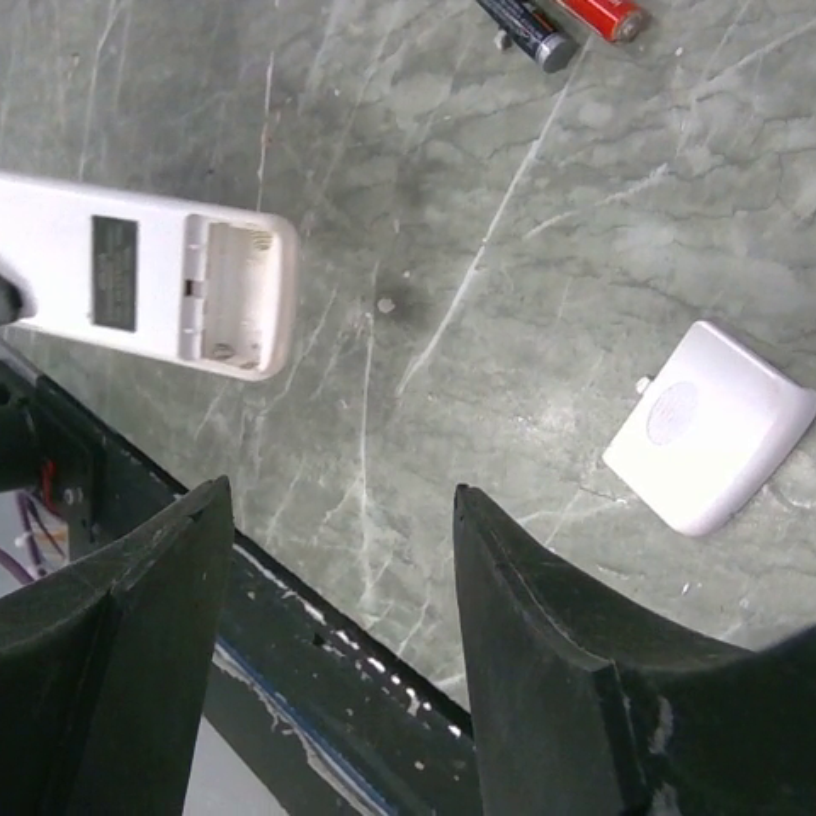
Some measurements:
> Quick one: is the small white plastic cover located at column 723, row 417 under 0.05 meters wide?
Yes.
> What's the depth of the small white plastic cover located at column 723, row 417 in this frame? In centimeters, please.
The depth is 18.3 centimeters.
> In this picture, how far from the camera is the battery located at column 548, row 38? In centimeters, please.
Around 19.9 centimeters.
